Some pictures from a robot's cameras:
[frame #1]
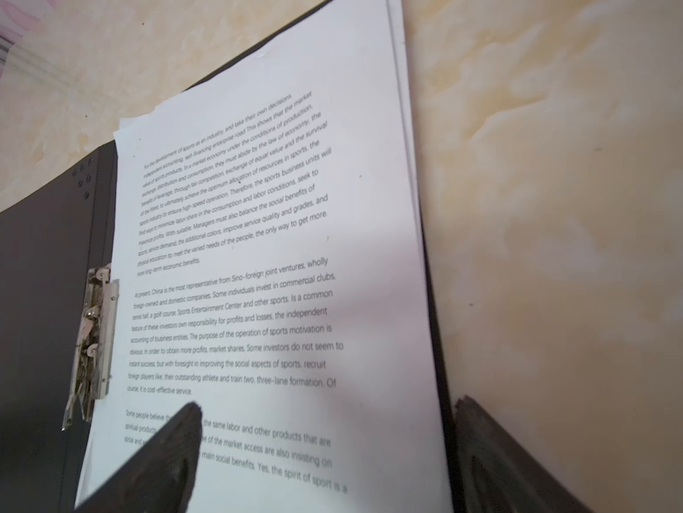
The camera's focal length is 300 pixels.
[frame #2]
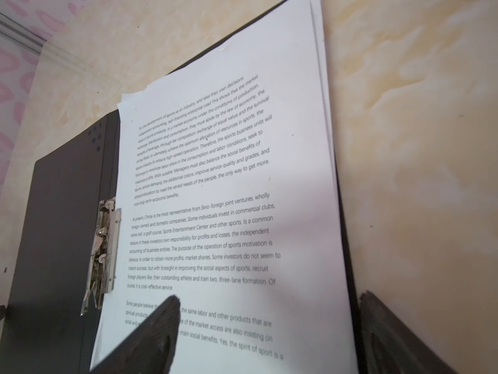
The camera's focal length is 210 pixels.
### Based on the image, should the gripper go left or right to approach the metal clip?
left

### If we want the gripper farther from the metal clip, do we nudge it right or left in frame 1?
right

